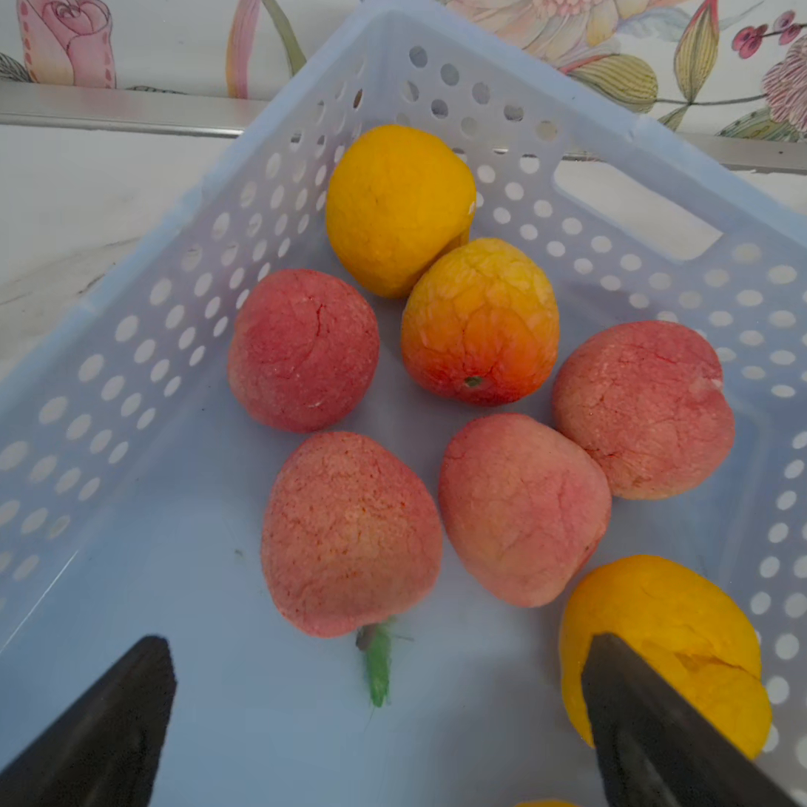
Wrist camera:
Need the closer of the round red peach located at (350, 547) and the pale blue perforated basket to the camera. the round red peach
Quick one: is the round red peach located at (350, 547) under 1 inch wide? no
